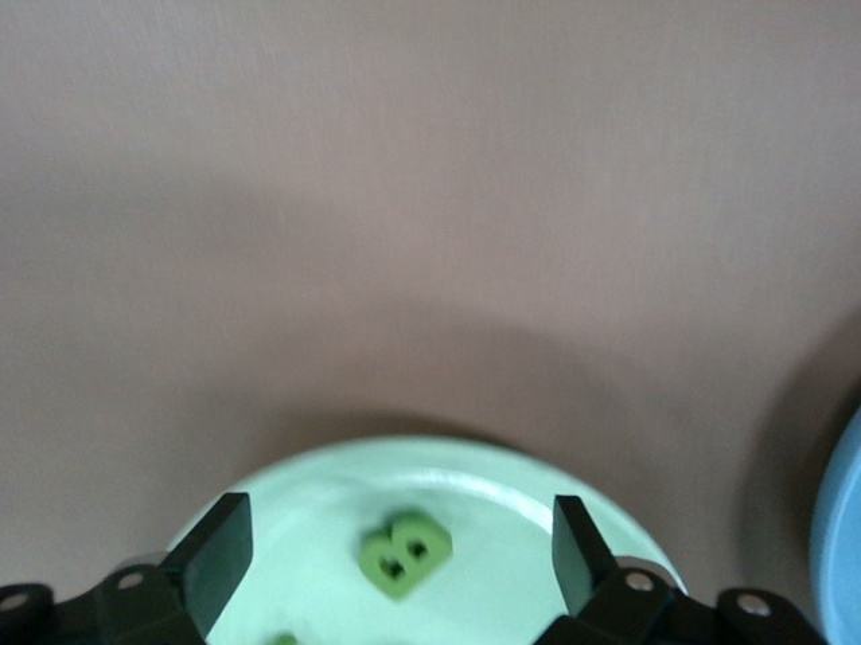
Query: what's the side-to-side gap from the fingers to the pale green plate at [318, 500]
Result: Left: 0.031 m
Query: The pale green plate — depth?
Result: 0.183 m
